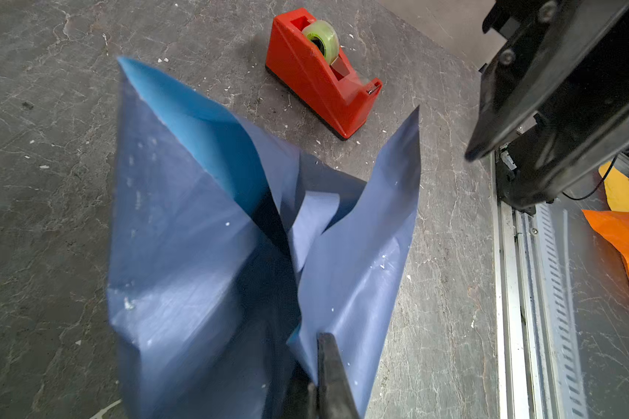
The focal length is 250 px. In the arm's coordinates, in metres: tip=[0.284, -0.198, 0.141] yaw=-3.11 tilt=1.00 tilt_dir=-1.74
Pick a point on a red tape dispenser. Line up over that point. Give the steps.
Red tape dispenser: at (308, 60)
Spot straight below the gripper: (272, 355)
Offset right in the picture ≈ 0.011 m
Offset up in the picture ≈ 0.296 m
Picture right, in the arm's axes = (cos(yaw), sin(yaw)) = (cos(-3.11), sin(-3.11)) = (-1.000, -0.032)
Picture up, in the arm's axes = (-sin(yaw), cos(yaw)) = (0.032, -1.000)
Move = offset right × picture right + offset up × picture up = 0.011 × (-1.000, -0.032) + 0.296 × (0.032, -1.000) = (-0.002, -0.296) m
New position = tip + move = (0.284, -0.198) + (-0.002, -0.296) = (0.282, -0.494) m
Length of the move = √((-0.002)² + (-0.296)²) = 0.296 m
Lined up before moving (within 0.02 m)? 0.296 ≥ 0.02, so no
